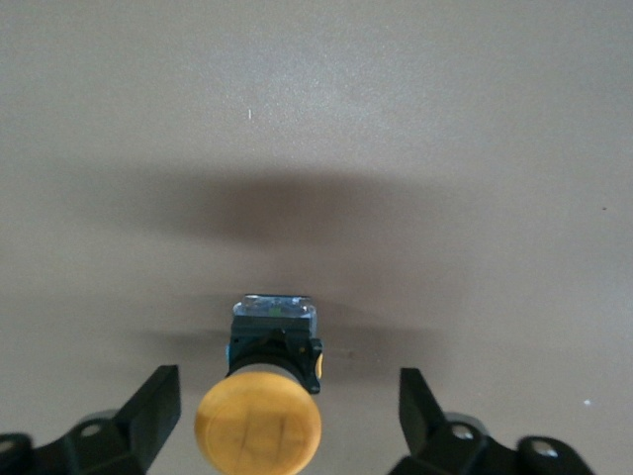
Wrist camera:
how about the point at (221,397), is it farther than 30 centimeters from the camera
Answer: No.
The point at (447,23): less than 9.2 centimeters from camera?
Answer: No.
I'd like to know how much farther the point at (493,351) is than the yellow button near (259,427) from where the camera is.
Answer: ~8.6 centimeters.
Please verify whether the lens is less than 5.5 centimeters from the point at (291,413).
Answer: No.
